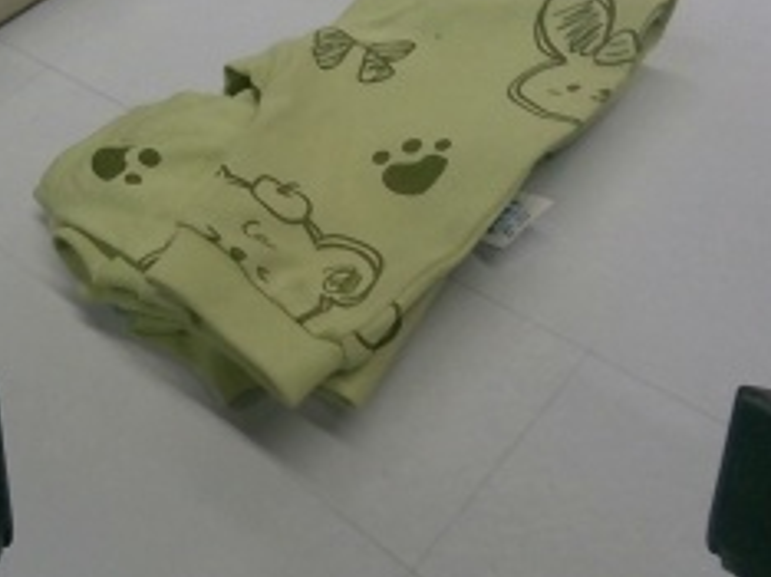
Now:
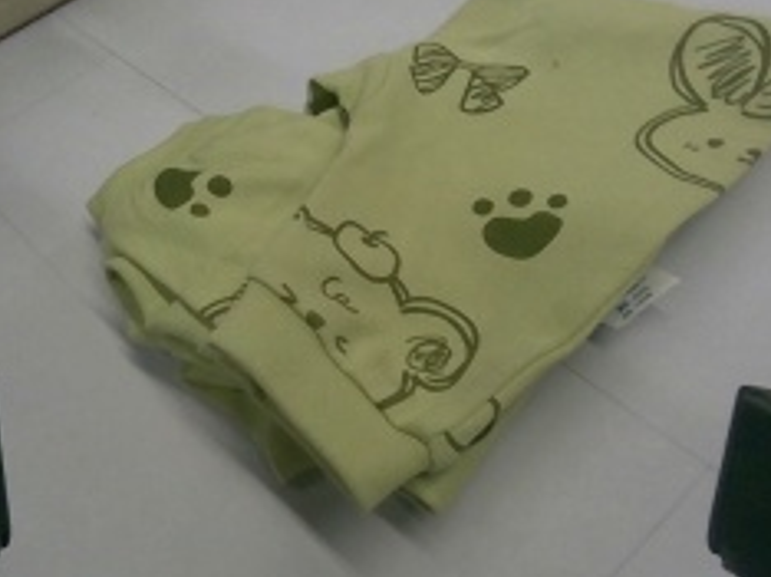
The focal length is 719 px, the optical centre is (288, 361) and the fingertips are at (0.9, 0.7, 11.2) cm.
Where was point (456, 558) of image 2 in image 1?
[379, 450]
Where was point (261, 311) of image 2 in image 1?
[191, 249]
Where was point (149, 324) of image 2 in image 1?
[95, 279]
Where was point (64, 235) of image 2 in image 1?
[14, 224]
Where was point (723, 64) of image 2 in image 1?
[577, 24]
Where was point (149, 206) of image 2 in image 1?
[88, 180]
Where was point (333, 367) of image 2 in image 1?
[257, 292]
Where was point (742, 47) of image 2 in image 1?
[592, 9]
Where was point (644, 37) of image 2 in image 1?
[511, 8]
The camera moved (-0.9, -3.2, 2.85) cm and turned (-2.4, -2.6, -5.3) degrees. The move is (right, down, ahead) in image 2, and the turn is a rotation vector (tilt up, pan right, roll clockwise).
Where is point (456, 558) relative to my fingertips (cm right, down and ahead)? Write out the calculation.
In image 1: (379, 450)
Lens distortion: small
Corrected for the turn = (379, 450) rotated by (2.4, 2.6, 5.3) degrees = (405, 430)
Shift in y = 430 − 558 = -128 px
Pixels from centre = 430 − 361 = 69 px
Depth = (focal length × move down − pixels from centre × move ahead) / shift = (719 × (-3.2) − 69 × 2.85) / (-128) = (-2300.8 − 196.65) / (-128) = -2497.45 / (-128) = 19.5 cm
Right of the camera = (x − centre x) × depth / focal length = (456 − 288) × 19.5 / 719 = 4.6 cm
Down from the camera = (y − centre y) × depth / focal length = (558 − 361) × 19.5 / 719 = 5.3 cm
From the fingertips = (right, down, depth) − fingertips = (4.6, 5.3, 19.5) − (0.9, 0.7, 11.2) = (3.7, 4.6, 8.3) cm
Is that point where the fingertips would close? no
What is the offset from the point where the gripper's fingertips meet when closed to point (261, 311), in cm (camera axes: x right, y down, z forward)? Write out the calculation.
In image 1: (191, 249)
Lens distortion: small
Corrected for the turn = (191, 249) rotated by (2.4, 2.6, 5.3) degrees = (236, 212)
Shift in y = 212 − 311 = -99 px
Pixels from centre = 212 − 361 = -149 px
Depth = (focal length × move down − pixels from centre × move ahead) / shift = (719 × (-3.2) − (-149) × 2.85) / (-99) = (-2300.8 − (-424.65)) / (-99) = -1876.15 / (-99) = 19.0 cm
Right of the camera = (x − centre x) × depth / focal length = (261 − 288) × 19.0 / 719 = -0.7 cm
Down from the camera = (y − centre y) × depth / focal length = (311 − 361) × 19.0 / 719 = -1.3 cm
From the fingertips = (right, down, depth) − fingertips = (-0.7, -1.3, 19.0) − (0.9, 0.7, 11.2) = (-1.6, -2.0, 7.8) cm
Is that point where the fingertips would close? no
